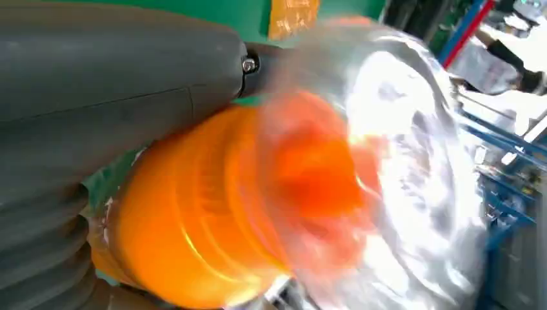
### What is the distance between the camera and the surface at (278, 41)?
40.1 cm

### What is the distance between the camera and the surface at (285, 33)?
40.3 cm

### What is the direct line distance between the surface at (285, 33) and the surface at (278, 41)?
1.5 cm

